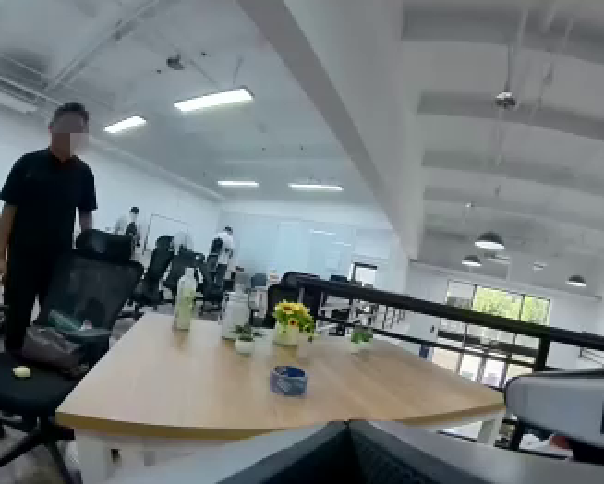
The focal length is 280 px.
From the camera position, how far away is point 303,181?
6.172 metres

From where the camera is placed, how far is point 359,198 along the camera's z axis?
5937mm

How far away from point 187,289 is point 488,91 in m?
3.880

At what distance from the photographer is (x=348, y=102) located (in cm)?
181.4

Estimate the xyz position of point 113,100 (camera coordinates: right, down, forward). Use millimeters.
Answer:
(-3527, -2701, 4690)

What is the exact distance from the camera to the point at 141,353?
2.116ft

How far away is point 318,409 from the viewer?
20.80 inches

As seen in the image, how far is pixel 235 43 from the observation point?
3175 mm

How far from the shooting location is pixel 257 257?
6120 millimetres

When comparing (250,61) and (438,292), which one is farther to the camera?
(438,292)

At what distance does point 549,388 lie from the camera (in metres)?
0.091

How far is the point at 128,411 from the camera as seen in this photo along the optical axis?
385mm

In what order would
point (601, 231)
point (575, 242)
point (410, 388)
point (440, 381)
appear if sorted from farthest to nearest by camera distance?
point (575, 242) > point (601, 231) > point (440, 381) > point (410, 388)

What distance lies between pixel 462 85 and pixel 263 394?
392.3 centimetres

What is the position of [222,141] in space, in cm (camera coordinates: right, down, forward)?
(-167.1, -211.7, 582.4)

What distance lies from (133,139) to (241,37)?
3337mm

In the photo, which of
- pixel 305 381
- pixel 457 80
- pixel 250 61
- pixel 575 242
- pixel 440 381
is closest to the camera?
pixel 305 381

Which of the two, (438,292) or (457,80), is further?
(438,292)

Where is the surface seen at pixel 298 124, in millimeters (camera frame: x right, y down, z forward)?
(-92, -2020, 4759)

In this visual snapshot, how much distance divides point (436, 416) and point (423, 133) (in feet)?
14.608

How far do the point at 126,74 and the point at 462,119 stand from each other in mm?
5057

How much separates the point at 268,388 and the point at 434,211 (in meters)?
6.105

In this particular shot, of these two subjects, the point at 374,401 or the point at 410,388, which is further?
the point at 410,388
